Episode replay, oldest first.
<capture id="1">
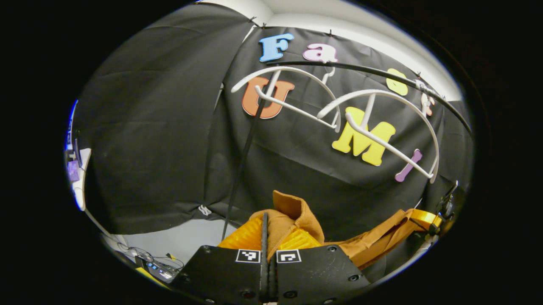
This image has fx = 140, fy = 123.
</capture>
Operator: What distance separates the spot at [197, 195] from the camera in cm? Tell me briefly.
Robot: About 92.3 centimeters.
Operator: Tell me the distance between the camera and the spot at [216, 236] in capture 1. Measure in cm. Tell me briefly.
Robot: About 85.9 centimeters.
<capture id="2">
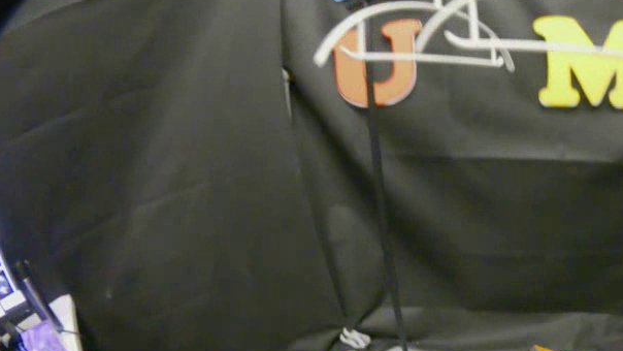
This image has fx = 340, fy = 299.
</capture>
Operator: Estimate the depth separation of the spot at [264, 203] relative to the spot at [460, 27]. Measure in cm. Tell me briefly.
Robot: Roughly 28.6 centimeters.
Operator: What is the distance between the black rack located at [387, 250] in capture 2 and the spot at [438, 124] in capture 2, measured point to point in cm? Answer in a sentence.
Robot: That's roughly 43.6 centimeters.
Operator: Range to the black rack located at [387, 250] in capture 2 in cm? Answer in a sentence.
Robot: Its depth is about 64.1 centimeters.
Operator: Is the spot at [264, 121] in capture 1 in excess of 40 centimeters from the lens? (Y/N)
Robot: Y
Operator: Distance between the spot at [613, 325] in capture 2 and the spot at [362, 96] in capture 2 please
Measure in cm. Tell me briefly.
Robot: Roughly 119.5 centimeters in a straight line.
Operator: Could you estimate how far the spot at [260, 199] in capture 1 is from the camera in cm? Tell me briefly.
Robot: Maybe 89.8 centimeters.
